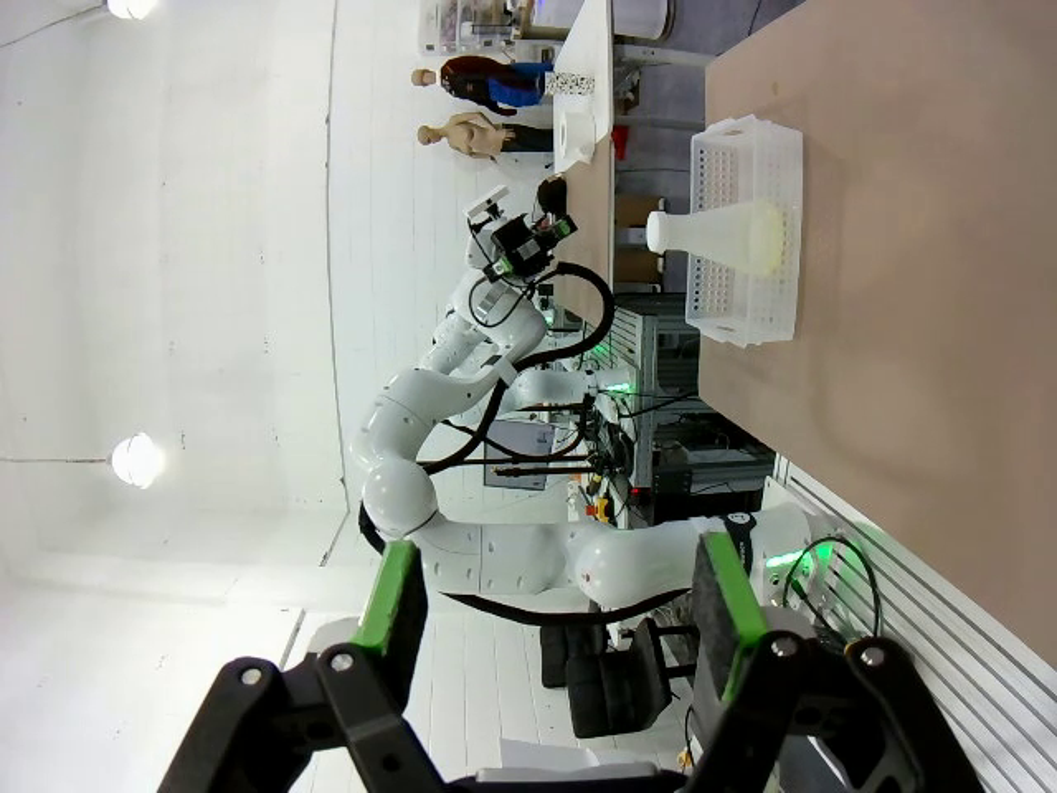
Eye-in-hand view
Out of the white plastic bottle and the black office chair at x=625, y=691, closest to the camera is the white plastic bottle.
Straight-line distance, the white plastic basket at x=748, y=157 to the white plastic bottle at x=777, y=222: 18.0 centimeters.
